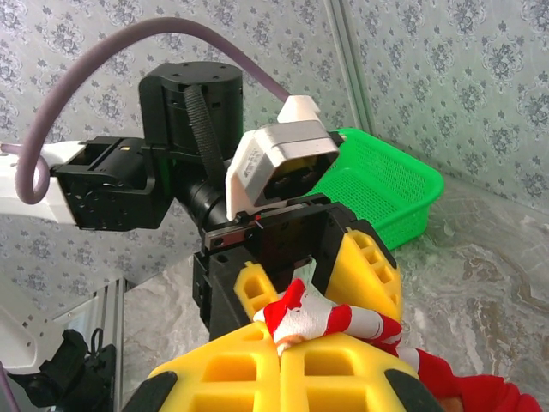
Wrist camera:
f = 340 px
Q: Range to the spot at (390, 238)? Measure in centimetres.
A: approximately 53.8 centimetres
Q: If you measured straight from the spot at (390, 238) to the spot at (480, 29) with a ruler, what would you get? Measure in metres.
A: approximately 0.332 metres
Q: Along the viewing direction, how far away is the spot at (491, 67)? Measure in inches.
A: approximately 19.5 inches
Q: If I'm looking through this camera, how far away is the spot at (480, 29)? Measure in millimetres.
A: approximately 481 millimetres
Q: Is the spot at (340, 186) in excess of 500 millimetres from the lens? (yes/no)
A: yes
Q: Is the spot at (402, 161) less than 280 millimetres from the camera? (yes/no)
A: no
